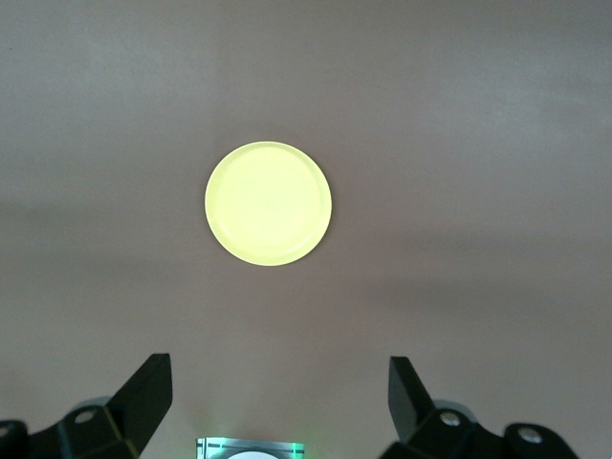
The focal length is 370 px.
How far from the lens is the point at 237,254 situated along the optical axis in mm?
565

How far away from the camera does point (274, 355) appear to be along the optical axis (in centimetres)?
61.6

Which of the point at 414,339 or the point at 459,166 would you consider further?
the point at 414,339

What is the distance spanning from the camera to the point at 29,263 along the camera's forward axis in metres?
0.576

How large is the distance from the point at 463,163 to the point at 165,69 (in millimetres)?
447

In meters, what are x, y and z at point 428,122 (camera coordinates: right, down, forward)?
(0.174, -0.156, 0.532)

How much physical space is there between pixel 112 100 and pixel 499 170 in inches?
22.51

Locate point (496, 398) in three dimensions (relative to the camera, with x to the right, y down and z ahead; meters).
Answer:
(0.326, 0.290, 0.635)

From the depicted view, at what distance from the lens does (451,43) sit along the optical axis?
50.7 centimetres

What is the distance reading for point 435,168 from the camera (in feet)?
1.794

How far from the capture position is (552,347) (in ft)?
2.010

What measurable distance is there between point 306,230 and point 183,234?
19.0 centimetres

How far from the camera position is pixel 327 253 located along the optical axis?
576mm

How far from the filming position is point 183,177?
547mm

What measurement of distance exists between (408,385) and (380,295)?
480 millimetres

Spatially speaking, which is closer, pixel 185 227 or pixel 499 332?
pixel 185 227

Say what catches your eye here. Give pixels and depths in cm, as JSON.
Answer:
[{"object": "yellow plate", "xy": [269, 202], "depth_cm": 55.4}]

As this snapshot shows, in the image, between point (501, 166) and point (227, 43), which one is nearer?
point (227, 43)
